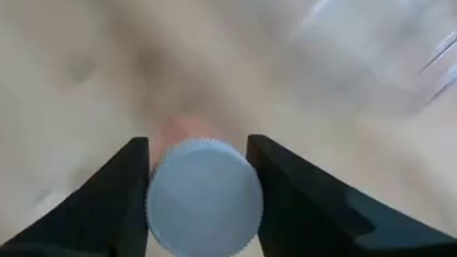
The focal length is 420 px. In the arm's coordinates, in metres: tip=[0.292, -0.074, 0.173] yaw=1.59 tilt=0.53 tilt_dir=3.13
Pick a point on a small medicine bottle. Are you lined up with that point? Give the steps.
Small medicine bottle: at (203, 199)
Going straight down, the gripper lands at: (208, 161)
Error right in the picture ≈ -0.003 m
Error up in the picture ≈ -0.008 m
Picture right, in the arm's axes = (cos(yaw), sin(yaw)) = (cos(1.59), sin(1.59)) = (-0.019, 1.000)
Picture up, in the arm's axes = (-sin(yaw), cos(yaw)) = (-1.000, -0.019)
Move = error right × picture right + error up × picture up = -0.003 × (-0.019, 1.000) + (-0.008) × (-1.000, -0.019) = (0.008, -0.003) m
Goal = tip + move = (0.292, -0.074) + (0.008, -0.003) = (0.300, -0.077) m
Distance to move = √(0.008² + (-0.003)²) = 0.009 m
Lined up (within 0.02 m)? 0.009 < 0.02, so yes
